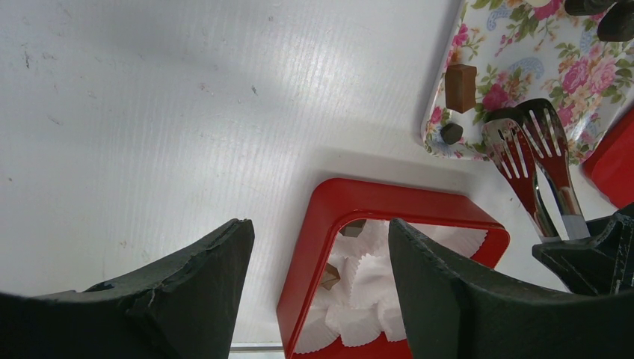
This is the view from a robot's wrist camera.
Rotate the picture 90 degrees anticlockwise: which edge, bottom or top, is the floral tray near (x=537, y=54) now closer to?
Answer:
Top.
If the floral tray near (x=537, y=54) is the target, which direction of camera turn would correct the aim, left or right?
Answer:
Right.
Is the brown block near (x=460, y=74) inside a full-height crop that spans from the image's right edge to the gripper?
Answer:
Yes.
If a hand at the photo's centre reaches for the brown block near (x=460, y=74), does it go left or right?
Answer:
Right.
